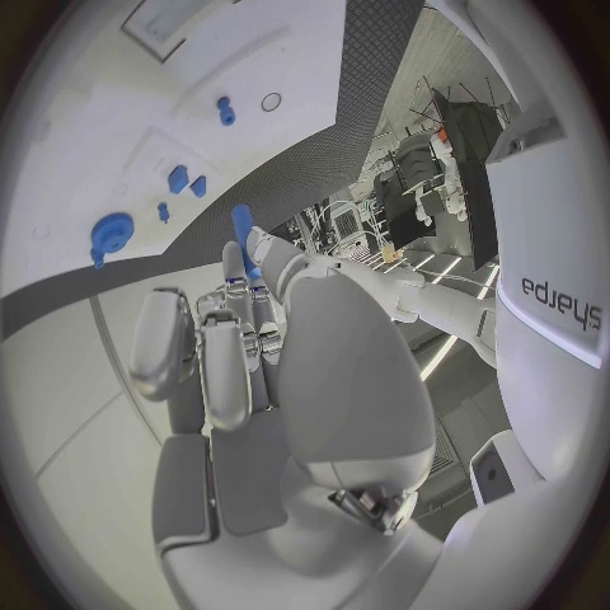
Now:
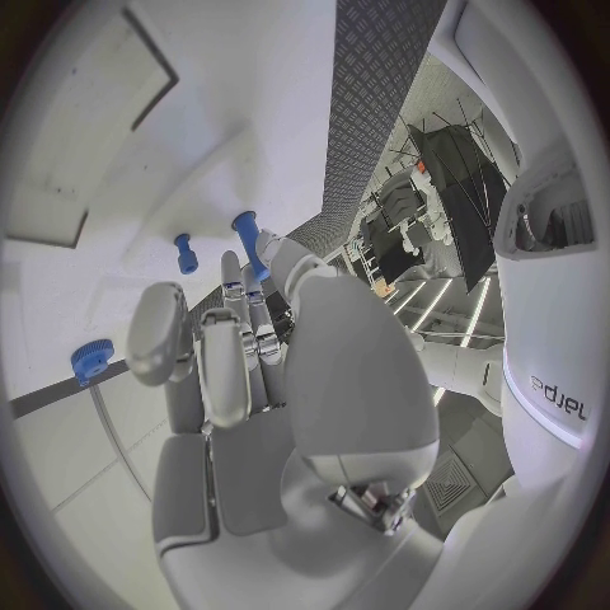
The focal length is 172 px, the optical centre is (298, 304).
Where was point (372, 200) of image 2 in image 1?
[389, 159]
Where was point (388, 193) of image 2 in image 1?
[405, 153]
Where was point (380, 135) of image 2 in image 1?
[387, 61]
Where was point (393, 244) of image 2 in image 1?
[406, 210]
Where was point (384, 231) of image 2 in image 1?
[398, 194]
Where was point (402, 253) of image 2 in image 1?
[414, 221]
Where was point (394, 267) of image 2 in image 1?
[405, 233]
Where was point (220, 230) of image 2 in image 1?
[252, 105]
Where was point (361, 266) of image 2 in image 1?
[371, 227]
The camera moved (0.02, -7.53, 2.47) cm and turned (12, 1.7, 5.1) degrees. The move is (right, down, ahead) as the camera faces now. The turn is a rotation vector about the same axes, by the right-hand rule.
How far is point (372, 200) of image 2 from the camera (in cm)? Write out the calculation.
In image 1: (389, 159)
Lens distortion: too large to triangulate
Estimated depth ≈ 181.0 cm
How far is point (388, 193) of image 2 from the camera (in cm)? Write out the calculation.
In image 1: (405, 153)
Lens distortion: too large to triangulate
Estimated depth ≈ 128.3 cm
